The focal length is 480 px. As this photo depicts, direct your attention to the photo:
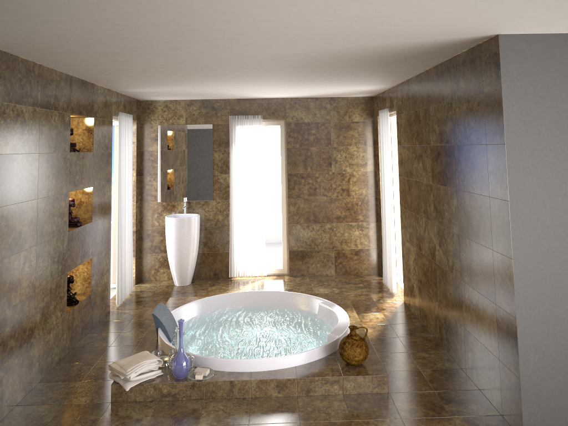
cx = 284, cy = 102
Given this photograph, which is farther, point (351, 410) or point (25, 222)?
point (25, 222)

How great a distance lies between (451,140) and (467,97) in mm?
485

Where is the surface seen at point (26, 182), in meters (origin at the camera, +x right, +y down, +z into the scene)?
(-1.94, 0.60, 3.62)

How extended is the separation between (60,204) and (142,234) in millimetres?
2646

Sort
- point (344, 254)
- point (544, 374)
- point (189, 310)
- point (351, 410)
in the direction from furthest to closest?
point (344, 254) > point (189, 310) > point (351, 410) > point (544, 374)

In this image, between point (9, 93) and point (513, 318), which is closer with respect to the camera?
point (513, 318)

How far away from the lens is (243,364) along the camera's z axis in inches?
142

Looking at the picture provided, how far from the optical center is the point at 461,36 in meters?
3.16

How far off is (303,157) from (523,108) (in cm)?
401

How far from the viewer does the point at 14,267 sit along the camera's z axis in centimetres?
343

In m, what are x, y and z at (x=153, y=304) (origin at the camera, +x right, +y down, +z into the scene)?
(-1.52, 2.35, 5.59)

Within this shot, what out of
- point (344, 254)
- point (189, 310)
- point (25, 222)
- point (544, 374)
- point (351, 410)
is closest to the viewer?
point (544, 374)

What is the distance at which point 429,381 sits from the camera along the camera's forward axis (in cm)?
364

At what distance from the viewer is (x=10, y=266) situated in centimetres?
337

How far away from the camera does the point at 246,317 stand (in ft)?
16.0

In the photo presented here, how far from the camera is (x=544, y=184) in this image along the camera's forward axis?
3036mm

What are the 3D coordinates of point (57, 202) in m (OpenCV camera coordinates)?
(-1.95, 0.86, 4.14)

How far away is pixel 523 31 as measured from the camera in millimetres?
3056

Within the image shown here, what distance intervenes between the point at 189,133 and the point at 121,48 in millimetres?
3570

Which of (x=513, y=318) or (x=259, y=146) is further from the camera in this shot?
(x=259, y=146)

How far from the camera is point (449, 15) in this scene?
2649mm

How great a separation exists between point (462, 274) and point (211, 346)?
2.21m

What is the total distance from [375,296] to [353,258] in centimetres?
100
